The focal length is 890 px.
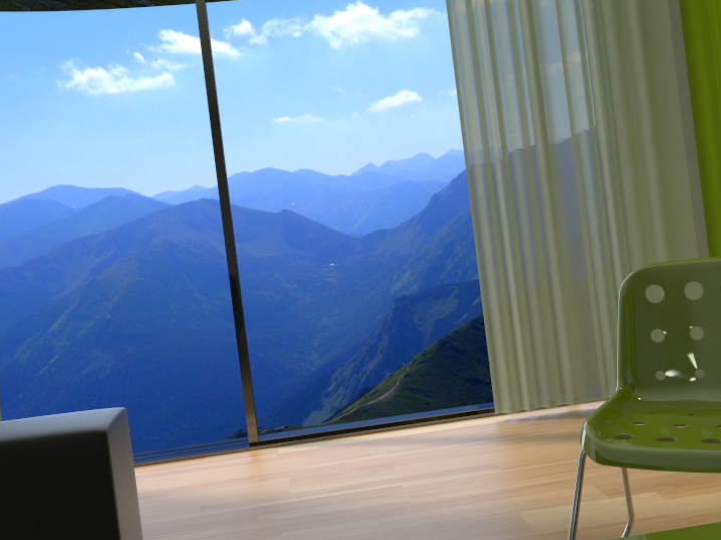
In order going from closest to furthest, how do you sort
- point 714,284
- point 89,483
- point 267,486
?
1. point 89,483
2. point 714,284
3. point 267,486

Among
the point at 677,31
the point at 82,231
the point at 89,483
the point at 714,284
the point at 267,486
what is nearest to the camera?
the point at 89,483

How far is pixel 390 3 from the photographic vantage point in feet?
33.1

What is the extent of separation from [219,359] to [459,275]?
2.88 metres

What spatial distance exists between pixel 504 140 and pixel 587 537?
1.99 metres

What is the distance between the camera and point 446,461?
3479 millimetres

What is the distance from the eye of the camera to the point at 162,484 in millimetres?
3654

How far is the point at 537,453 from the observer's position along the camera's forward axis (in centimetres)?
344

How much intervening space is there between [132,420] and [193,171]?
9.33 feet

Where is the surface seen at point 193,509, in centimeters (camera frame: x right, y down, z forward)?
(-60, 86, 326)

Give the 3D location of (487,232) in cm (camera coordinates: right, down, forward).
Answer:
(57, -17, 400)

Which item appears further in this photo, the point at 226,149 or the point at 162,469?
the point at 226,149

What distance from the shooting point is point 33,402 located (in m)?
9.52

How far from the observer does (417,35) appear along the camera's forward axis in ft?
33.0

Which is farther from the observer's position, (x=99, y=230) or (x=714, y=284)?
(x=99, y=230)

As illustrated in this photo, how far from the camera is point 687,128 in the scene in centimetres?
422

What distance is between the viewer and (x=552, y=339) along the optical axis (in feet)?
13.4

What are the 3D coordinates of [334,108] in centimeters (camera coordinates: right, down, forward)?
(-30, -186, 1019)

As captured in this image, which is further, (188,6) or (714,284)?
(188,6)

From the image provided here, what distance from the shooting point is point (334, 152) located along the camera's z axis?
10.2m

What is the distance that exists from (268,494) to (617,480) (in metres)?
1.24

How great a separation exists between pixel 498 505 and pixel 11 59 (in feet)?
27.3

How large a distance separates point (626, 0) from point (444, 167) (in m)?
6.09
